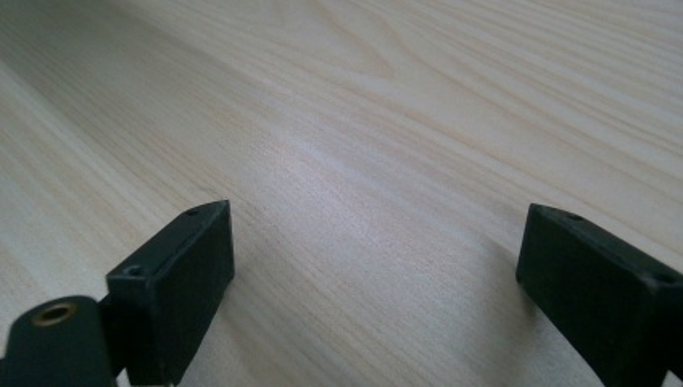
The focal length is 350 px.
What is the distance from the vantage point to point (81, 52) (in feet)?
0.474

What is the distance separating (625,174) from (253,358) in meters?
0.131

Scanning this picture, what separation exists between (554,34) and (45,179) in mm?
205

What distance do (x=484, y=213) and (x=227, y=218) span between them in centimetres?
7.7

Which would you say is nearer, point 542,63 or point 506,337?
point 506,337

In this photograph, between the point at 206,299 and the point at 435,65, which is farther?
the point at 435,65

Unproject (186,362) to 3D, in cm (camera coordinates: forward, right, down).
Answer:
(6.4, -2.9, 3.1)

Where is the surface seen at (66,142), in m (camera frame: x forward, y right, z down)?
(0.123, -0.097, -0.018)

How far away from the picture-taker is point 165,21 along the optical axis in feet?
0.503

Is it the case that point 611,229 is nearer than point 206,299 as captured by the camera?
No

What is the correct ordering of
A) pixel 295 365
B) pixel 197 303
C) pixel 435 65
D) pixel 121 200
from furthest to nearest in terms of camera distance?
pixel 435 65
pixel 121 200
pixel 295 365
pixel 197 303

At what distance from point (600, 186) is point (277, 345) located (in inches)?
4.46

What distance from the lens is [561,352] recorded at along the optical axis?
9.1 cm

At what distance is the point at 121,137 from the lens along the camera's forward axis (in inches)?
4.87

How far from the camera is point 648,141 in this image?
0.123 meters

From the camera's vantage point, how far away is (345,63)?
0.463ft

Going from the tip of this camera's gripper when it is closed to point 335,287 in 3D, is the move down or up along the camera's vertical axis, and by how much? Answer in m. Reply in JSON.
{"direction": "down", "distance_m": 0.018}

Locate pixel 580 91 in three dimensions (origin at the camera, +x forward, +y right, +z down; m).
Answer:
(0.135, 0.093, -0.040)

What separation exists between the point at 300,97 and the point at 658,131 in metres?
0.131

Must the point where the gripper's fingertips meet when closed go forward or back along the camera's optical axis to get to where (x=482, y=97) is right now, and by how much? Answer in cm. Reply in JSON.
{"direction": "forward", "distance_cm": 2.1}

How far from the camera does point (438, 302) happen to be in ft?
0.320

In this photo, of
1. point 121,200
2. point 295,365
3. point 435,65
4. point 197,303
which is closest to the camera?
point 197,303

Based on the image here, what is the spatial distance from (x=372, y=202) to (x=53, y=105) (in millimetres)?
125

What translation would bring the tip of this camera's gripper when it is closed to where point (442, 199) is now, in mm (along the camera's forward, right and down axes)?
(0, 24, -7)

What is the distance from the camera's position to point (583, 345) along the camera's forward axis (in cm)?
7.0

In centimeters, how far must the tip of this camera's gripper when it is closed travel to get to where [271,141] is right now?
4.4

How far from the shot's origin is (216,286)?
7.9cm
